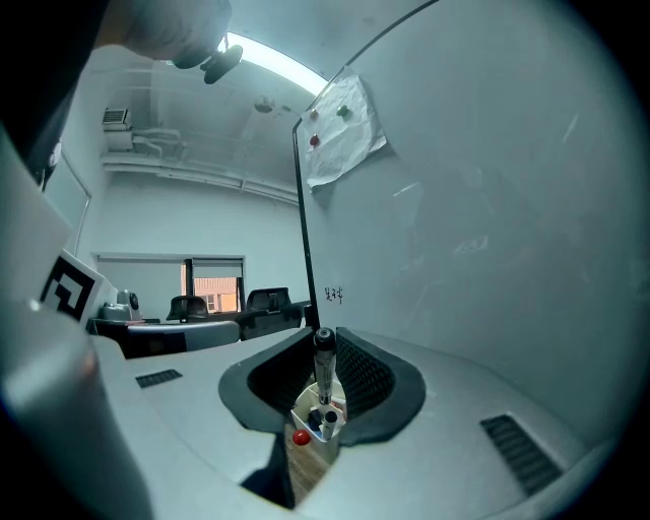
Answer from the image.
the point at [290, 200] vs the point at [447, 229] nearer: the point at [447, 229]
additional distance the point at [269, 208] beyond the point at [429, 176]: 2.44 meters
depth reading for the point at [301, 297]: 2.69 meters
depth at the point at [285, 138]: 2.02 meters
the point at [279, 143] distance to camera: 2.08 meters
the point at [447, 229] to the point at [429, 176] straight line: 0.07 meters
